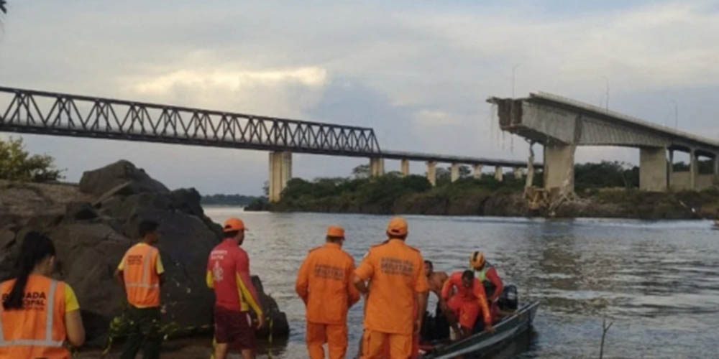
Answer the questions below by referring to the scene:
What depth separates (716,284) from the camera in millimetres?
29500

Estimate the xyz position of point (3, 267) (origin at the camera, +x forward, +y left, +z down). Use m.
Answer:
(14.98, 6.46, 1.60)

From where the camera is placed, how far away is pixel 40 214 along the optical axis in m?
17.1

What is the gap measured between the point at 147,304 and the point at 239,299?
3.43 ft

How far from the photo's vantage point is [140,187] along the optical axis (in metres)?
19.1

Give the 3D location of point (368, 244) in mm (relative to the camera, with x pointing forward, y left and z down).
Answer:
(51469, -560, 4055)

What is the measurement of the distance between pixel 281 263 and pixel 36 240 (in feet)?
99.1

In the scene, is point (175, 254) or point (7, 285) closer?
point (7, 285)

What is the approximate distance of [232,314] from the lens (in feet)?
31.7

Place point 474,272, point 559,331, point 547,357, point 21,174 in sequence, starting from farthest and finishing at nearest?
point 21,174 → point 559,331 → point 547,357 → point 474,272

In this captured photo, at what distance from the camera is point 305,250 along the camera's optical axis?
45062 mm

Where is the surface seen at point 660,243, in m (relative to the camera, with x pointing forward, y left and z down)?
(55.03, -20.05, 4.29)

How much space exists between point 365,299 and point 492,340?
5.22 meters

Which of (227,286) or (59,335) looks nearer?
(59,335)

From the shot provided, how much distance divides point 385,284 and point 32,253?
423 cm

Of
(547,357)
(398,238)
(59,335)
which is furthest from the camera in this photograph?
(547,357)

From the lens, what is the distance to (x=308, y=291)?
953 centimetres

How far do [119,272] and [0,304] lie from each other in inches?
167

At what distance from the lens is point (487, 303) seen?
1295 cm

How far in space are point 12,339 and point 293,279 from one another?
2318 cm

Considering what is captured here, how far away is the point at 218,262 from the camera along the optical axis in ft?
31.3

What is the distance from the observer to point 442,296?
12.8 m

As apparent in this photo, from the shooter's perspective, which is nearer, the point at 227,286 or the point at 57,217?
the point at 227,286
